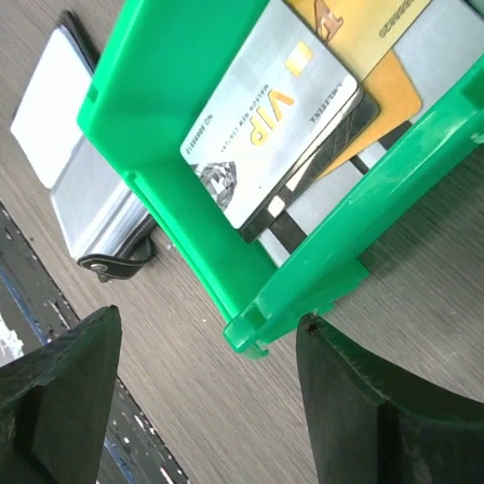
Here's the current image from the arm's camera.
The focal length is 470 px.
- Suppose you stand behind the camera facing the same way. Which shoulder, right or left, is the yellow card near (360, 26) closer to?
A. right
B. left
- A.
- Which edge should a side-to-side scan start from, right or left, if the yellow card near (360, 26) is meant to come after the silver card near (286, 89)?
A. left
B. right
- A.
